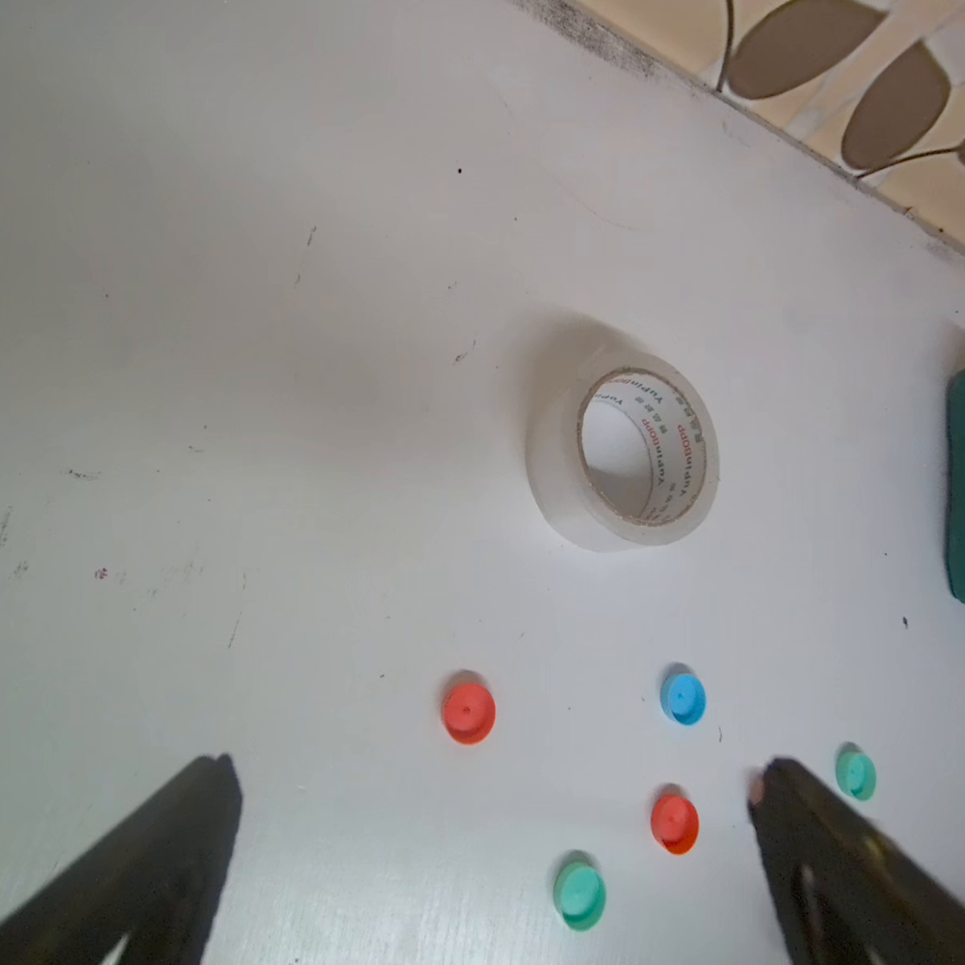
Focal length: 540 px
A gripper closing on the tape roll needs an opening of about 103 mm.
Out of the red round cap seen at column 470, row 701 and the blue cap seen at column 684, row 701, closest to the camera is the red round cap.
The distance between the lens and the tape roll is 300 mm.
